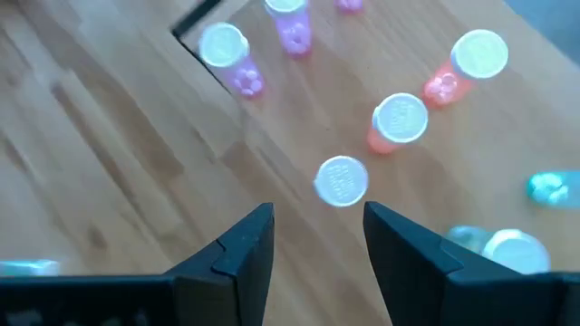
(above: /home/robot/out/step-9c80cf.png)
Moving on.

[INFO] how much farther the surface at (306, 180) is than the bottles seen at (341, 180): 6 cm.
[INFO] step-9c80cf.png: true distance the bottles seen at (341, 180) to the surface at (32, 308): 13 cm.
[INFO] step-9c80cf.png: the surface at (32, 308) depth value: 4 cm.
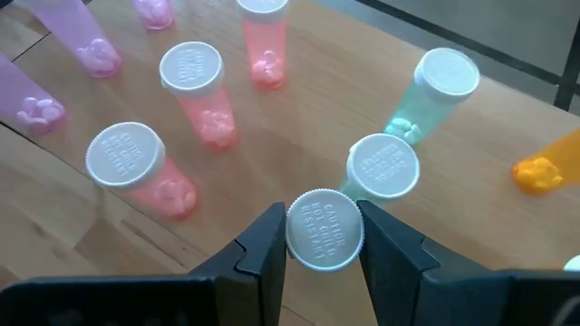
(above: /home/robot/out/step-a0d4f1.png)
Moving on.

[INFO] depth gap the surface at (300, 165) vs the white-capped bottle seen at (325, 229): 8 cm.
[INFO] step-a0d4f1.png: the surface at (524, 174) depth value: 17 cm.
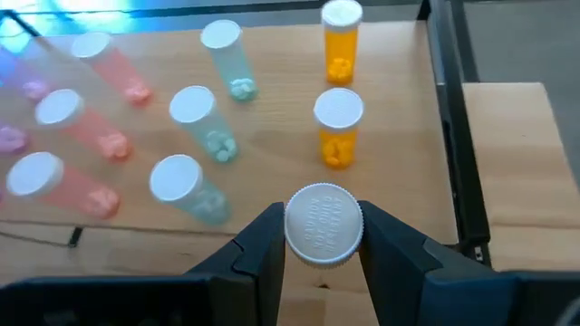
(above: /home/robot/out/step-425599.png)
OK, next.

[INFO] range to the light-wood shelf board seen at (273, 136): 23 cm.
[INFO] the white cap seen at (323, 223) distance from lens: 10 cm.
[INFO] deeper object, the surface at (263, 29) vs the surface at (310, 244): The surface at (263, 29).
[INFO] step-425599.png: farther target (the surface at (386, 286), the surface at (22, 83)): The surface at (22, 83).
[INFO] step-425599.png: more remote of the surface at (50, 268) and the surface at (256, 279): The surface at (50, 268).
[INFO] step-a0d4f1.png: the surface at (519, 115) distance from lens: 20 cm.
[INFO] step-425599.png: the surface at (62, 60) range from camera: 29 cm.
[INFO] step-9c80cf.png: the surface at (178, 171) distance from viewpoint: 38 cm.
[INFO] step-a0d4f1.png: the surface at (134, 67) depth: 20 cm.
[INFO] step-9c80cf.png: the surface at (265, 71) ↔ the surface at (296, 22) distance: 5 cm.
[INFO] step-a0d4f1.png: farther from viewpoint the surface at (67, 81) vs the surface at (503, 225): The surface at (67, 81).
